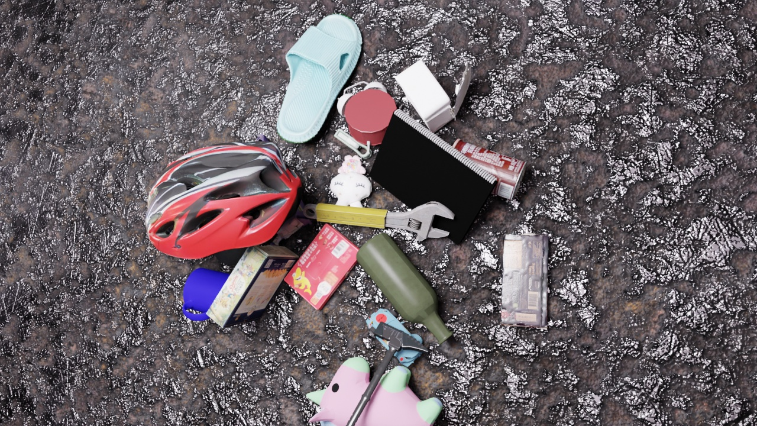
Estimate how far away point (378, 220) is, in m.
0.93
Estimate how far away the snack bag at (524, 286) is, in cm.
89.1
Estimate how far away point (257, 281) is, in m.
0.94
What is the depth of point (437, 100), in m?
0.87
